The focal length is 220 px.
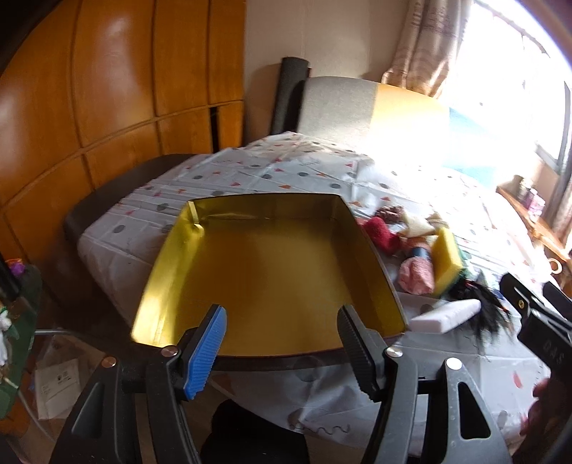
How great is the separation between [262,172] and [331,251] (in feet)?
1.133

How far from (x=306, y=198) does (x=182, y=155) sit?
2.139 feet

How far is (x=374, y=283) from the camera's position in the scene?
0.871ft

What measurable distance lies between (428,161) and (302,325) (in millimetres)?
1045

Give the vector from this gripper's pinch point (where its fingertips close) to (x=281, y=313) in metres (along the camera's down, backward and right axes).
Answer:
(0.045, -0.133, 0.000)

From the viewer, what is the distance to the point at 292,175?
1.872ft

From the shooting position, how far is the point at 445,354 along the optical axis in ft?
0.668

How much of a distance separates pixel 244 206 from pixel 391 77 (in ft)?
3.906

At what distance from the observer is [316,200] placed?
1.277 feet

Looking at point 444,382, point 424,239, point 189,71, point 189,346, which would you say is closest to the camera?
point 444,382

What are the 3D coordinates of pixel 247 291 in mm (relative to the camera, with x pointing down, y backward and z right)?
(55, -287, -44)

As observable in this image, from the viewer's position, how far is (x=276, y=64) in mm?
1063

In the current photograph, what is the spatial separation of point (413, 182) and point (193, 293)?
29.42 inches

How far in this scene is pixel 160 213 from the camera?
431mm

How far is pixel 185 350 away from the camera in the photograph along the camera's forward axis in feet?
0.240

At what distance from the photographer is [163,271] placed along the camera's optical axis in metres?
0.265

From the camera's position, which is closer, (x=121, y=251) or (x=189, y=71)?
(x=121, y=251)

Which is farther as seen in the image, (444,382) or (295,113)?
(295,113)

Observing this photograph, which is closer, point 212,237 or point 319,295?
point 319,295

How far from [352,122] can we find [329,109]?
13.6cm

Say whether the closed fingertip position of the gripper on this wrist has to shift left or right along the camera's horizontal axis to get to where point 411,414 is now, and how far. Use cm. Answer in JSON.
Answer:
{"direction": "right", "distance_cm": 3.7}

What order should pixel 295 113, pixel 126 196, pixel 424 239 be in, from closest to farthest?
pixel 424 239 < pixel 126 196 < pixel 295 113

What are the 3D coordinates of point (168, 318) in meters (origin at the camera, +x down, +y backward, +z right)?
(0.089, -0.245, -0.144)

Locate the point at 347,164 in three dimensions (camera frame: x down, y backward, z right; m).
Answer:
(-0.276, -0.648, 0.212)

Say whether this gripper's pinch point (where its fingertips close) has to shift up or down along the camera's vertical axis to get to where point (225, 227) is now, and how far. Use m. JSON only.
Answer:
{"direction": "up", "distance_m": 0.075}

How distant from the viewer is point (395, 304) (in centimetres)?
20.9

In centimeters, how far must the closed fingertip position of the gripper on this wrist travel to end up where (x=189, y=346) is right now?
6.6
